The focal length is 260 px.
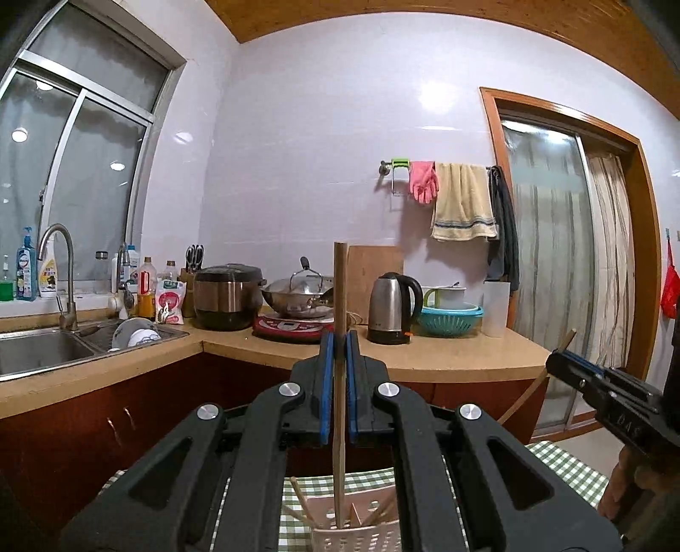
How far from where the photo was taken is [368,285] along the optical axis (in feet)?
3.799

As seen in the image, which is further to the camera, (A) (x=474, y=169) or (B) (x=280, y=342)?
(A) (x=474, y=169)

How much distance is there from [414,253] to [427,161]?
1.530ft

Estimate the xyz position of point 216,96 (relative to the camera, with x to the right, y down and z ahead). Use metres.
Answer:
(-0.877, -1.259, 1.378)

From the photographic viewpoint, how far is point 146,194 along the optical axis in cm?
101.4

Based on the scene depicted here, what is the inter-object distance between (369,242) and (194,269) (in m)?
0.818

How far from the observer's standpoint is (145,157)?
1028 mm

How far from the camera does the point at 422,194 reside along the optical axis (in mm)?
1033

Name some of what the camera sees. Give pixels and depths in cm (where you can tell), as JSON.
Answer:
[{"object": "pale wooden chopstick", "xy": [340, 297], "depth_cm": 11.1}, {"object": "green checked tablecloth", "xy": [565, 467]}, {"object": "steel kettle", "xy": [392, 308], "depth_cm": 83.0}]

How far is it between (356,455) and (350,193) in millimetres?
1104

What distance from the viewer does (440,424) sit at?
6.7 cm

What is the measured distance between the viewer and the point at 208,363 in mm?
758

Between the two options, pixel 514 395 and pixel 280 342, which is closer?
pixel 514 395

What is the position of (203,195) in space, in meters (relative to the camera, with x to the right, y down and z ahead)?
(-0.862, -0.498, 1.442)

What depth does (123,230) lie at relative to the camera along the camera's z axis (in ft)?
3.365

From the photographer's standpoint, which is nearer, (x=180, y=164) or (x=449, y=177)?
(x=449, y=177)

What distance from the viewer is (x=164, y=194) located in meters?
1.139

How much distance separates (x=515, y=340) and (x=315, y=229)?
1015 mm
